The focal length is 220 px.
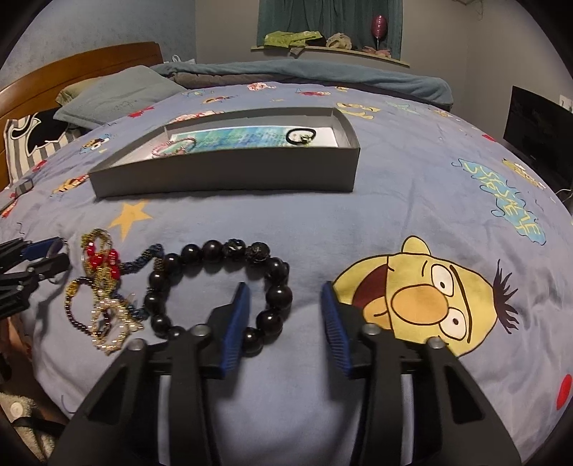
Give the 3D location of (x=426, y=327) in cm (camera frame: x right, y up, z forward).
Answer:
(7.9, -5.1, 9.6)

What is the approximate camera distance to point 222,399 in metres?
0.086

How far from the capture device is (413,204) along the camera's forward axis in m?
0.146

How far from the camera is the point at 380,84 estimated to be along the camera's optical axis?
0.866m

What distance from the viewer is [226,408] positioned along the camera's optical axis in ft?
0.273

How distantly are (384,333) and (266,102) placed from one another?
0.623 meters

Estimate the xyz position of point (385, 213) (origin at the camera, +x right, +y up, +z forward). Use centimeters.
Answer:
(7.0, 1.5, 14.0)

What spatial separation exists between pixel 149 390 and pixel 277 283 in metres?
0.083

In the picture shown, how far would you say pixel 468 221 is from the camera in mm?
141

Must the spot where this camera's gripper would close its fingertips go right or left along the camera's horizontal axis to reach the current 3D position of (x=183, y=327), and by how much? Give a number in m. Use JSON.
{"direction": "left", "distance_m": 0.061}

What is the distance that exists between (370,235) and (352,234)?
0.012 metres

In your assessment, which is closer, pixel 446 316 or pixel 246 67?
pixel 446 316

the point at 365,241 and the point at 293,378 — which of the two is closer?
the point at 293,378

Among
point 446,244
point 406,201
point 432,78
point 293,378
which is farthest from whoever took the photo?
point 432,78

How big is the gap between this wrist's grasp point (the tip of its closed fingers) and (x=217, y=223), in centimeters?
6.8

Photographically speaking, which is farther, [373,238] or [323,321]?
[373,238]

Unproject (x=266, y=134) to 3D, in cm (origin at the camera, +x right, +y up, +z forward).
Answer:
(-2.2, 13.6, 27.7)

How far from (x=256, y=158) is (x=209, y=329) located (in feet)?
0.391

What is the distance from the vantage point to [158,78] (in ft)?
2.880

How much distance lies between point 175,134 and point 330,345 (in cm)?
38.5

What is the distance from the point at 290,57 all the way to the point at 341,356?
8.018 ft

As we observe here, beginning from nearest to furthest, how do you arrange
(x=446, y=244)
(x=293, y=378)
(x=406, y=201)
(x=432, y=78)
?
1. (x=293, y=378)
2. (x=446, y=244)
3. (x=406, y=201)
4. (x=432, y=78)

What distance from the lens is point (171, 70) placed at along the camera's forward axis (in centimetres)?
97.9

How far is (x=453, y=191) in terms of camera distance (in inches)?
6.93

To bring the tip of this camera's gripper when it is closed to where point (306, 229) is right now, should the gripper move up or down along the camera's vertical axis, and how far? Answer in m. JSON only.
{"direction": "up", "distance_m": 0.040}

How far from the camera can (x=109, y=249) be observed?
145 millimetres

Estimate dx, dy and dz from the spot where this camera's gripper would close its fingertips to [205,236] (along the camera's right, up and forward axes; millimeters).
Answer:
(-55, 36, 15)
